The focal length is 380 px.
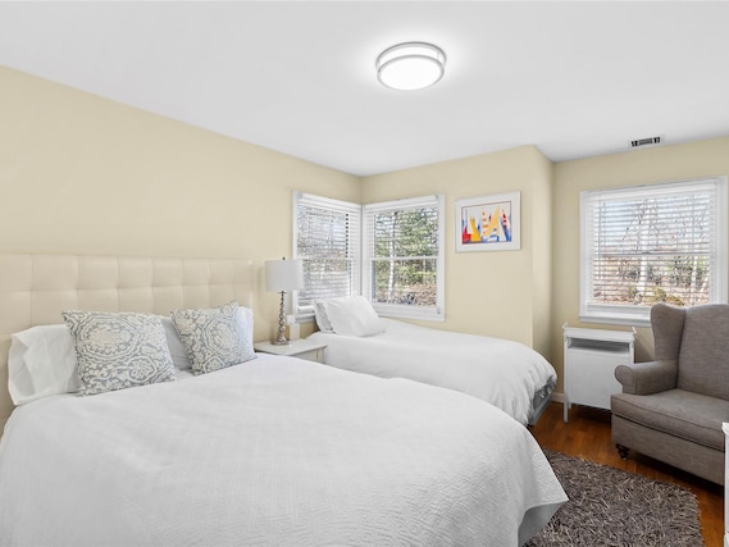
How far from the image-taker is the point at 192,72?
2.16 m

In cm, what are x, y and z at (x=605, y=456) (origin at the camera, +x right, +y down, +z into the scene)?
(175, 133, 282)

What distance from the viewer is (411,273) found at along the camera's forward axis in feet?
14.0

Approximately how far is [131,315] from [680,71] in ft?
11.1

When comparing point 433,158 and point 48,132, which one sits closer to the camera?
point 48,132

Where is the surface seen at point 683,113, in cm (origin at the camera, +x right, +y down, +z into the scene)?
(226, -114, 276)

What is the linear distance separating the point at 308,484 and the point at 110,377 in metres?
1.37

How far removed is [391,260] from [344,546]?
3584 millimetres

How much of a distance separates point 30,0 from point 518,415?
132 inches

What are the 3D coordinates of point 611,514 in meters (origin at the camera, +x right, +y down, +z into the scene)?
(1.37, 1.34, 2.15)

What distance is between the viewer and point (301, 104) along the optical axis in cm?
259

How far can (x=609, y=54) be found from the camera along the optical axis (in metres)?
2.00

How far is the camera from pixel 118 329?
78.9 inches

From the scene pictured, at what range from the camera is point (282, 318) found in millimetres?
3401

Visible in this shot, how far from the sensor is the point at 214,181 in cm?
309

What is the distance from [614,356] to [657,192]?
1.52m

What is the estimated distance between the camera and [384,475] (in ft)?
3.79

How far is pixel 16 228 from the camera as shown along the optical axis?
83.1 inches

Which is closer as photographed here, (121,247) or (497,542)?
(497,542)

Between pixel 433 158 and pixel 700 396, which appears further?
pixel 433 158

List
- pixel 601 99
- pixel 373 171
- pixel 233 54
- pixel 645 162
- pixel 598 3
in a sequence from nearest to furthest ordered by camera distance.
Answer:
1. pixel 598 3
2. pixel 233 54
3. pixel 601 99
4. pixel 645 162
5. pixel 373 171

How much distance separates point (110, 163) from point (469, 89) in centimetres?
235

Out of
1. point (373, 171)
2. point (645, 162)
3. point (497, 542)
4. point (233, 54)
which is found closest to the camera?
point (497, 542)
